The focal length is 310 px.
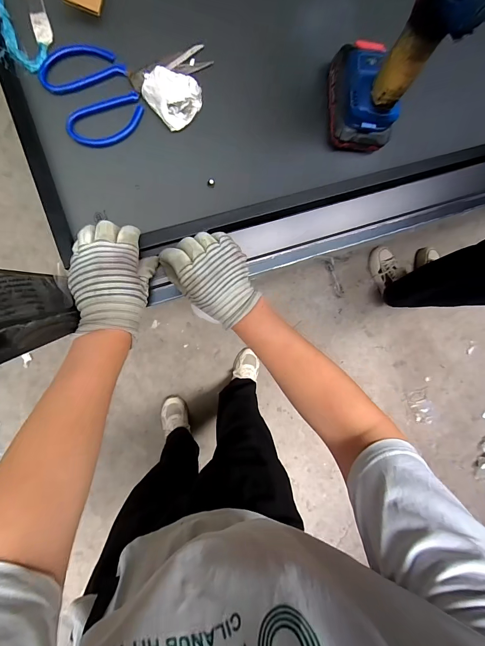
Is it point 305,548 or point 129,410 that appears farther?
point 129,410

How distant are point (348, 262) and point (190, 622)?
1.297 metres

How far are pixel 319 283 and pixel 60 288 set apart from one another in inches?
45.86

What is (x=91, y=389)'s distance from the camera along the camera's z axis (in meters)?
0.286

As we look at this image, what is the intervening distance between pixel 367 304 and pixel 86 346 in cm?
128.3

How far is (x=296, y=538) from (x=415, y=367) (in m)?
1.328

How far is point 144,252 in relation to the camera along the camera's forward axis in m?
0.388

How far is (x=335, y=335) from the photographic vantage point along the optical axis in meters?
1.376

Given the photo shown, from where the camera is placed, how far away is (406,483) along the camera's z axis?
10.28 inches

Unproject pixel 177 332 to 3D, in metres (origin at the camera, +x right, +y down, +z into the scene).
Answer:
(-0.266, 0.040, 1.288)

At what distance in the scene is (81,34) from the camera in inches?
15.23

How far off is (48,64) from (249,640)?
602 mm

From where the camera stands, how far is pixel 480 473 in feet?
5.083

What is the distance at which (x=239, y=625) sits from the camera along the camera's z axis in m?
0.238

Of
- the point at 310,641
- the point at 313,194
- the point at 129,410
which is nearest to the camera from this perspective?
the point at 310,641

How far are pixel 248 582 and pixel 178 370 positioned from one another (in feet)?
3.506

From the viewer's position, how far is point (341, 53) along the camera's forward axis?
15.71 inches

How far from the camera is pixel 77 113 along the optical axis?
0.372 m

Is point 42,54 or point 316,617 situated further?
point 42,54

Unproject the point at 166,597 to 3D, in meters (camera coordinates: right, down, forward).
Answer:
(-0.063, 0.226, 0.257)

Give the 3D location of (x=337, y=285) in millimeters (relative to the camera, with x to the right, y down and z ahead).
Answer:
(412, -161, 1349)

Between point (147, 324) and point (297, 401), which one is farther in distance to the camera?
point (147, 324)

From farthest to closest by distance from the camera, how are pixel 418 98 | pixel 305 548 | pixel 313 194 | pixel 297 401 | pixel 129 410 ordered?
pixel 129 410 > pixel 418 98 > pixel 313 194 > pixel 297 401 > pixel 305 548
